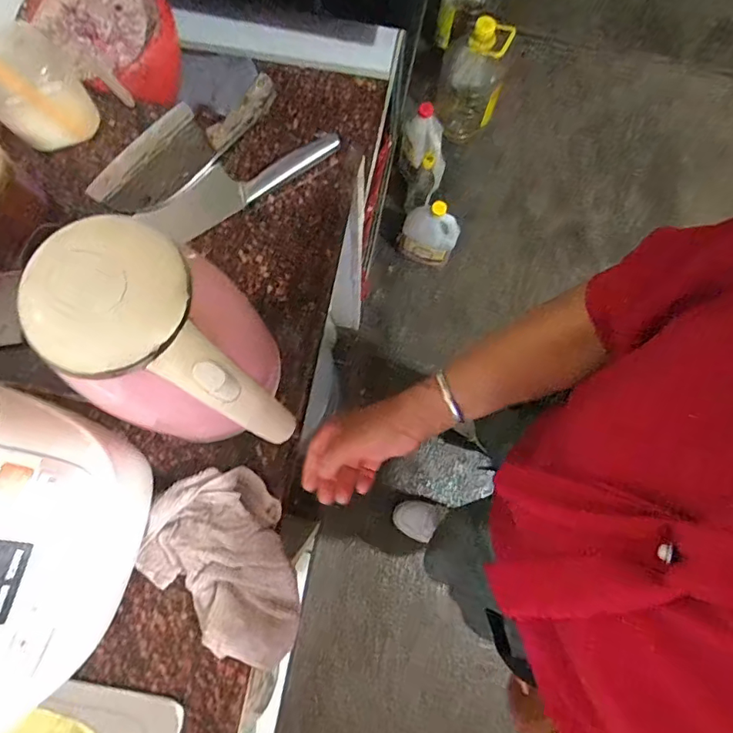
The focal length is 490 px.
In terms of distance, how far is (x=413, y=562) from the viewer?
49.62 inches

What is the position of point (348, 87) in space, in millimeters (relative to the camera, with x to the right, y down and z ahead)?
(-29, -453, 803)

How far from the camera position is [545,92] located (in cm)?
142.5

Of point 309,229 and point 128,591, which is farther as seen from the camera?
point 309,229

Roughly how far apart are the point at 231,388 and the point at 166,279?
80 millimetres

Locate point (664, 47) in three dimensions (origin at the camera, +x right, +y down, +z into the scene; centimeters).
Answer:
(84.4, -90.5, 140.3)

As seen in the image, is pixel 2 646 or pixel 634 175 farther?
pixel 634 175

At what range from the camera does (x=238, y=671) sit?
1.585 feet

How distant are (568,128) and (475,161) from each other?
1.033 feet

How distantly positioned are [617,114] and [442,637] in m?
1.55

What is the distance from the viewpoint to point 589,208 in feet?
4.92

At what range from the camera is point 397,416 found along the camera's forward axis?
1.463 ft

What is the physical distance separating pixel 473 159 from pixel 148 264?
1.36m

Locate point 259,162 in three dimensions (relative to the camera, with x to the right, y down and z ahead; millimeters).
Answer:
(-129, -246, 598)

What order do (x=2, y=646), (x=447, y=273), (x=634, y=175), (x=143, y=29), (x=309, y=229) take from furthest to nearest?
(x=634, y=175) → (x=447, y=273) → (x=143, y=29) → (x=309, y=229) → (x=2, y=646)

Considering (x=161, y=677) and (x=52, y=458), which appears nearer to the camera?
(x=52, y=458)

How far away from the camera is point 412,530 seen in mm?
1237

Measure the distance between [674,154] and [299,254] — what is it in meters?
1.47

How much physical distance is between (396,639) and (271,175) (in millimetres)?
1157

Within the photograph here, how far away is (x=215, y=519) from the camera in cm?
49.3

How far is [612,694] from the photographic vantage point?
267 millimetres

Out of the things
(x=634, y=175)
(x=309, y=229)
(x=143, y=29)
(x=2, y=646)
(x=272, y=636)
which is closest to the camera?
(x=2, y=646)

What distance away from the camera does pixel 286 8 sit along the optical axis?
2.383 feet
